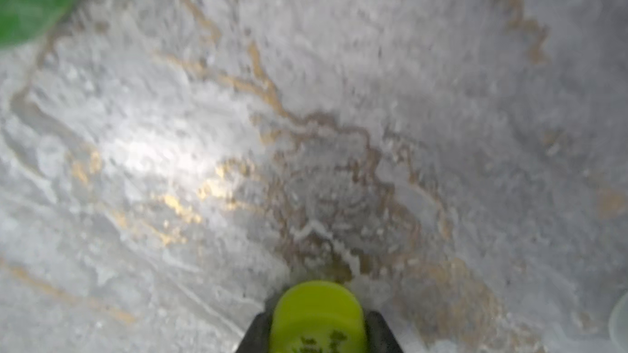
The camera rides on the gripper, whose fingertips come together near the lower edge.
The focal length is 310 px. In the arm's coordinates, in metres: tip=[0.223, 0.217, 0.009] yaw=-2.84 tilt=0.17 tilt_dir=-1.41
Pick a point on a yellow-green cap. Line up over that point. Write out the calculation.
Yellow-green cap: pixel (317, 349)
Going straight down, the gripper lands at: (322, 331)
Gap right in the picture: about -0.002 m
Gap up in the picture: about 0.008 m, ignoring height (the point only appears below the landing spot because of the viewpoint)
Picture right, in the arm's axes = (cos(yaw), sin(yaw)) = (cos(-2.84), sin(-2.84)) = (-0.955, -0.297)
Picture up, in the arm's axes = (-sin(yaw), cos(yaw)) = (0.297, -0.955)
Move = gap right * picture right + gap up * picture up = -0.002 * (-0.955, -0.297) + 0.008 * (0.297, -0.955) = (0.004, -0.007) m
Goal = tip + move = (0.223, 0.217) + (0.004, -0.007) = (0.227, 0.210) m
Length of the move = sqrt(0.004^2 + (-0.007)^2) = 0.008 m
Lined up before moving (within 0.02 m)? 0.008 < 0.02, so yes
